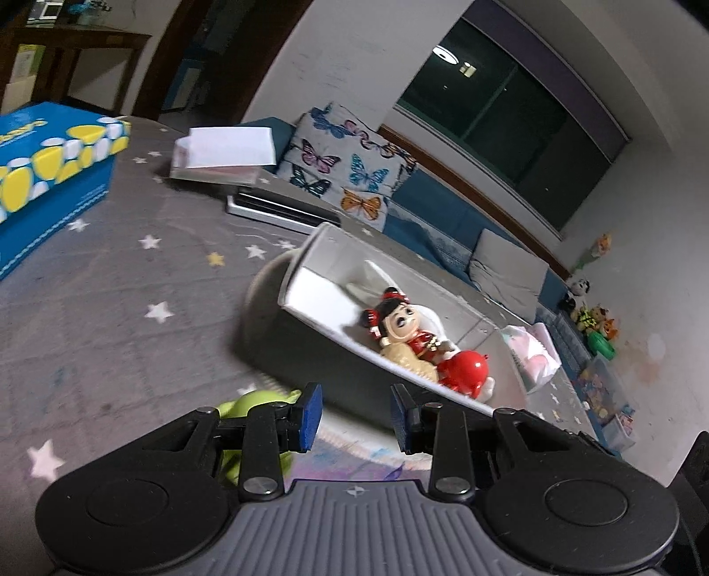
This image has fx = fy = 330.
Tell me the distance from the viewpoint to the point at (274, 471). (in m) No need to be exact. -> about 0.07 m
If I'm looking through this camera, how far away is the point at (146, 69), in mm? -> about 1425 mm
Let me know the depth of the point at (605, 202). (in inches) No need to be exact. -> about 91 in
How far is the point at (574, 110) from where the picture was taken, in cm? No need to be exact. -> about 206 cm
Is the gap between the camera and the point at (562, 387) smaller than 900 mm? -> yes
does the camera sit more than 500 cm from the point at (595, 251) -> no
